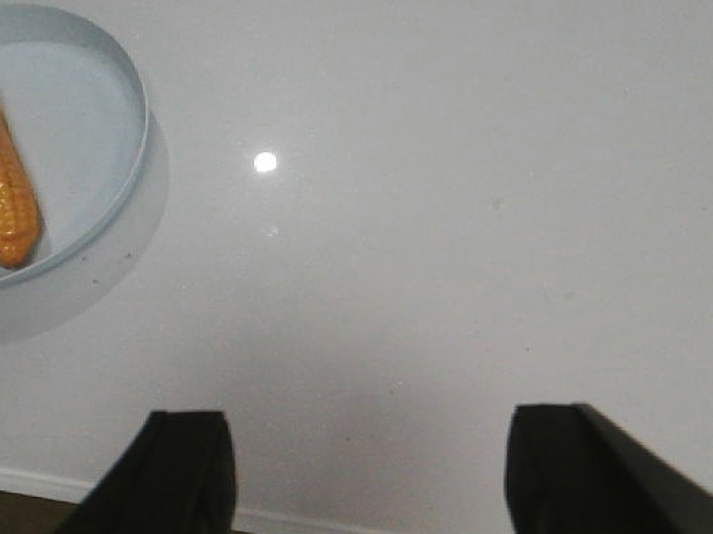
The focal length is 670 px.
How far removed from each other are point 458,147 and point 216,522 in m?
0.32

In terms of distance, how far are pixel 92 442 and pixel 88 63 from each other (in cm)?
22.7

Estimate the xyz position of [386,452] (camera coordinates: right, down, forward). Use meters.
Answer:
(0.014, 0.087, 0.316)

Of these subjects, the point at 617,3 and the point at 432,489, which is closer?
the point at 432,489

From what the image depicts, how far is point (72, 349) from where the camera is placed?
338mm

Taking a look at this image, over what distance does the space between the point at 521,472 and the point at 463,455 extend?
0.22m

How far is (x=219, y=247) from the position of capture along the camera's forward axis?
0.36 m

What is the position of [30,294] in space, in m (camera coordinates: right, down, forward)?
(-0.168, 0.014, 0.351)

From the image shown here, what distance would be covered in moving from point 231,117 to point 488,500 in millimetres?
250

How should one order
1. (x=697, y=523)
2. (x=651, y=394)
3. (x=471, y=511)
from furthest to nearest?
(x=651, y=394)
(x=471, y=511)
(x=697, y=523)

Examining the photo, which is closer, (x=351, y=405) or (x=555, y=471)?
(x=555, y=471)

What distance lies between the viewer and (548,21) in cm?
41.8

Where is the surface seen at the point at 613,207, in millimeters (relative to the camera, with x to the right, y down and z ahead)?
(138, -32, 365)

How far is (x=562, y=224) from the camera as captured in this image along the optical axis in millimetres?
362

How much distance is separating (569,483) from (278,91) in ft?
1.14

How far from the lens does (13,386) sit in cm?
33.1

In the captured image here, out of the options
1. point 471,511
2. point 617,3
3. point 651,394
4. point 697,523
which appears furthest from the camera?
point 617,3

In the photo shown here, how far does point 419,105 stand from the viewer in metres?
0.40

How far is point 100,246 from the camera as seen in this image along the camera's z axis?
0.36 metres

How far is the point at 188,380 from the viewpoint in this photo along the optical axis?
33.1 centimetres

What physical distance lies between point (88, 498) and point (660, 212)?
34.5cm

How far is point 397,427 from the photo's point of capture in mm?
320

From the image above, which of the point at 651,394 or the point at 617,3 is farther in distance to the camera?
the point at 617,3
